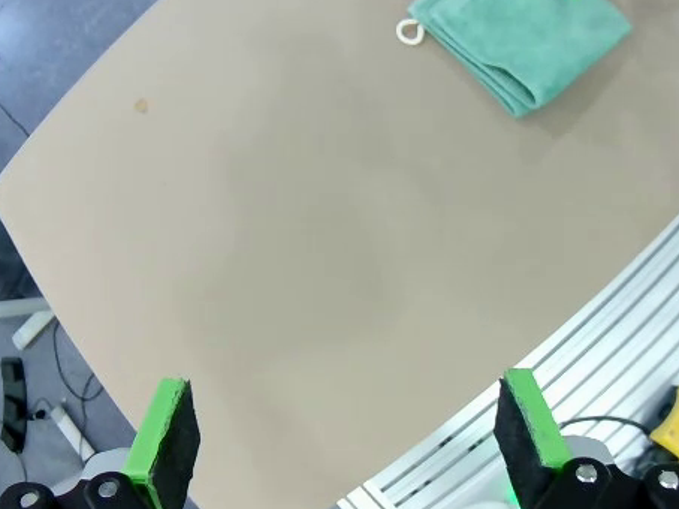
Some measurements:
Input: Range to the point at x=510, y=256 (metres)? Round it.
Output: 0.54 metres, roughly.
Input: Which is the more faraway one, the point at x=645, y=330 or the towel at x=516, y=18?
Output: Looks like the point at x=645, y=330.
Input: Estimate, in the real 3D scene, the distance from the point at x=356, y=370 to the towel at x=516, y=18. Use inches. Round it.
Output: I'd say 16 inches.
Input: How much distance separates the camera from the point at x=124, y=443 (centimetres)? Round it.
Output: Roughly 159 centimetres from the viewpoint.
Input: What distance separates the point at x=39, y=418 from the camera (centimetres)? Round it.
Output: It's about 165 centimetres away.
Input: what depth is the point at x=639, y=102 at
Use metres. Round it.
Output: Close to 0.51 metres.
